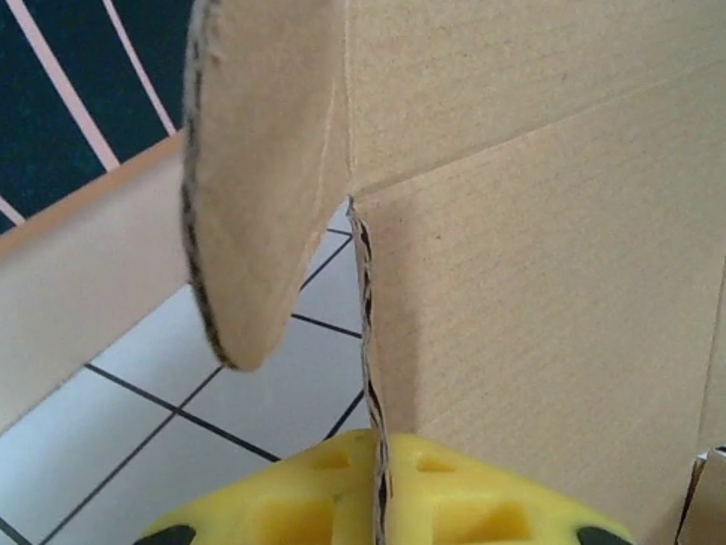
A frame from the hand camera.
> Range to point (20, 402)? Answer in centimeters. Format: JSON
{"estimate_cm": 38.5}
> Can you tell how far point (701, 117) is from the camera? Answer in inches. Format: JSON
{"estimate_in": 5.6}
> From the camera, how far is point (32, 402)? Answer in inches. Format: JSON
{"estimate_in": 15.4}
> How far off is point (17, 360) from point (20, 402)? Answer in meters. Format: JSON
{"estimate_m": 0.029}
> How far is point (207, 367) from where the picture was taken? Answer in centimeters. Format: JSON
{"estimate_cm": 39.4}
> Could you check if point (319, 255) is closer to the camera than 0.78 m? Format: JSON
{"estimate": true}
